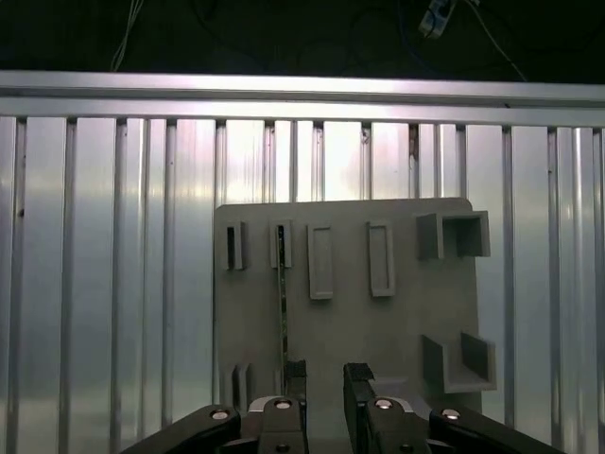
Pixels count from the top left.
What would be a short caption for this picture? Robot gripper over a grey fixture board
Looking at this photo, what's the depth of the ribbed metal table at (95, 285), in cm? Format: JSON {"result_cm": 29.4}
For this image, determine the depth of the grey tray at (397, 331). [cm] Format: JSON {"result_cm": 29.4}
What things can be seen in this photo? A grey board with raised holders, a ribbed metal surface, black gripper fingers and some cables are in view.
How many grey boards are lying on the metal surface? One
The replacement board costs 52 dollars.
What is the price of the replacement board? The replacement board costs 52 dollars.
